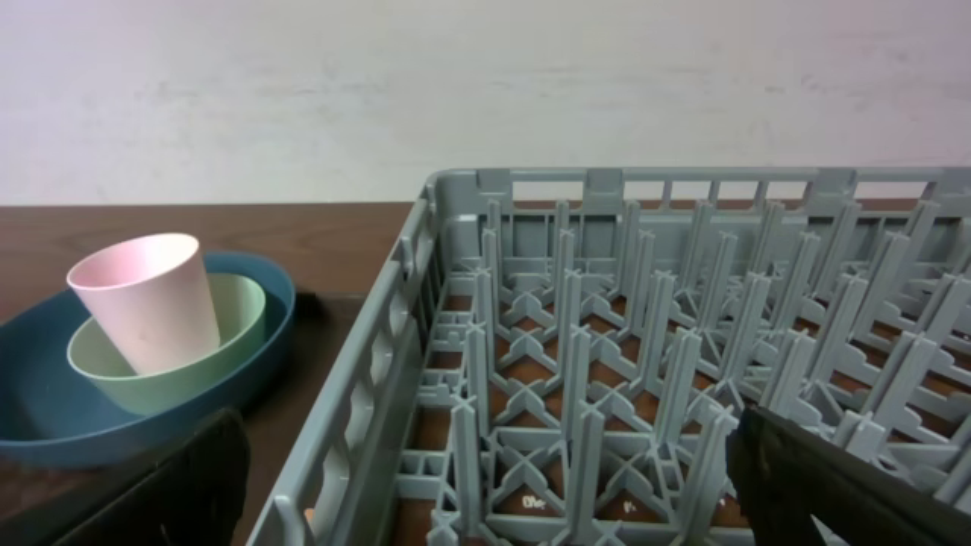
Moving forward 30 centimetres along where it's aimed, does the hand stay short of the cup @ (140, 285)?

No.

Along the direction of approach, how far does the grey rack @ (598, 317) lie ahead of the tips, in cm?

Something like 26.9 centimetres.

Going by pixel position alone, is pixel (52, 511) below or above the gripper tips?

Pixel (52, 511) appears below the gripper tips in the picture.

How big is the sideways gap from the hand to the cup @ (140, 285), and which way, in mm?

Maybe 205 millimetres left.

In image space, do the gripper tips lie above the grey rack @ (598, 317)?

No.

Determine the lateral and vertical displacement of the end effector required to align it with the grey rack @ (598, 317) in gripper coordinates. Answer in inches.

Go 3.6 inches right and 4.9 inches down.

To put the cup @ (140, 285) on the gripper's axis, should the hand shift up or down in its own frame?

You'd move down.

